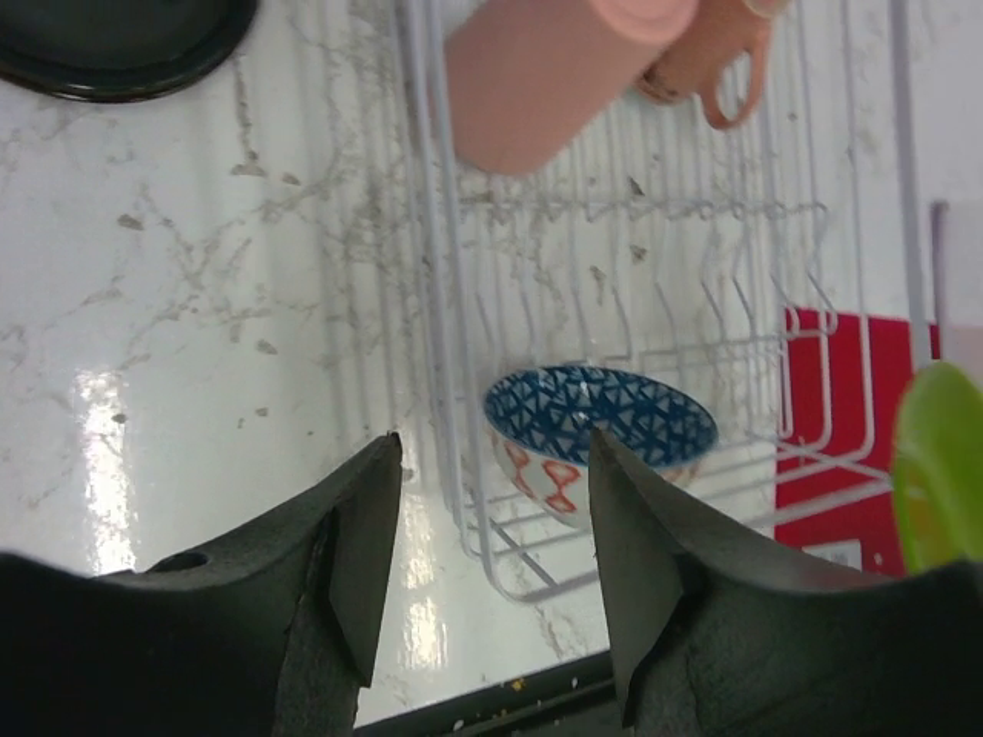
1. Would you say the patterned bowl at 541,410 is less than 370 millimeters from the gripper's fingertips? (yes/no)
yes
2. How far does the hand have to reach forward to get level with the lime-green round plate at 937,472? Measure in mm. Leave out the unit.
11
3. how much further forward from the fingertips to the rack at 664,254
Measure in mm. Leave out the unit.
252
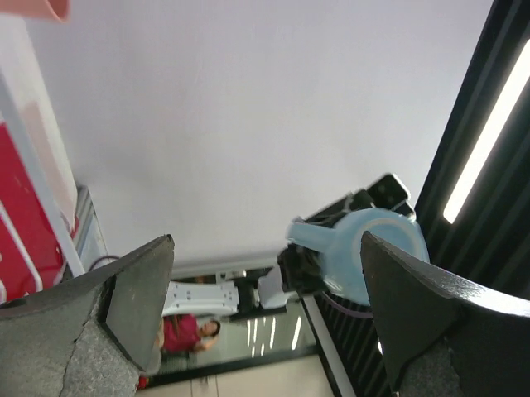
4. Would you say the terracotta mug at 48,12 is less than 700 millimeters from the gripper's fingertips? (yes/no)
yes
5. How far does the hand have to reach forward to get level with the light blue cup at 337,243? Measure in mm. Leave out the unit.
44
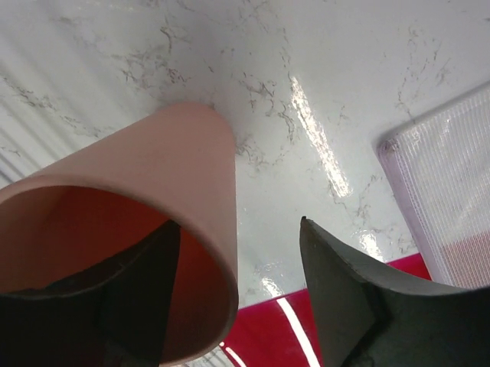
6. Would you say the terracotta mug at 164,168 is less than 100 millimeters from the gripper's fingertips? (yes/no)
yes
